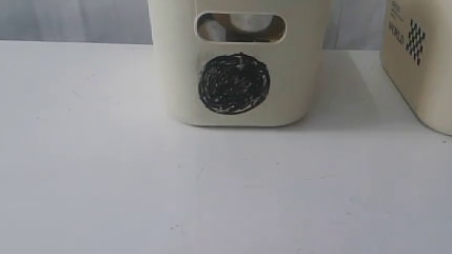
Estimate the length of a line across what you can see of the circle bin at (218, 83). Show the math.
Actual size ≈ 15.6 cm
Opposite edges: (152, 34), (325, 34)
Size in pixels = 325 - 152 = 173 px
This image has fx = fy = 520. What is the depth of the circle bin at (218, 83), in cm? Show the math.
Depth = focal length * actual size / size in pixels = 520 * 15.6 / 173 = 46.9 cm
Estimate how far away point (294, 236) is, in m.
0.386
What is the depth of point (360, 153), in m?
0.489
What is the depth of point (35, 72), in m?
0.612
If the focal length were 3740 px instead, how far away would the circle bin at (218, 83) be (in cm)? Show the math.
Depth = focal length * actual size / size in pixels = 3740 * 15.6 / 173 = 337.2 cm
